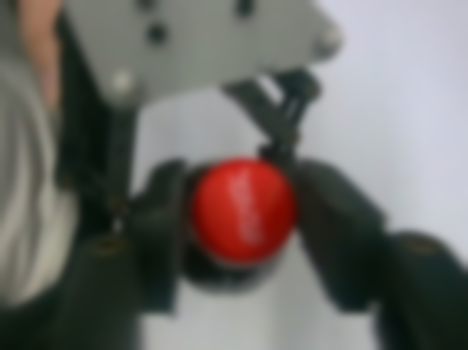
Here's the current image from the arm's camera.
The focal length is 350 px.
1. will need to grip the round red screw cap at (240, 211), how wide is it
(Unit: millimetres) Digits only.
29
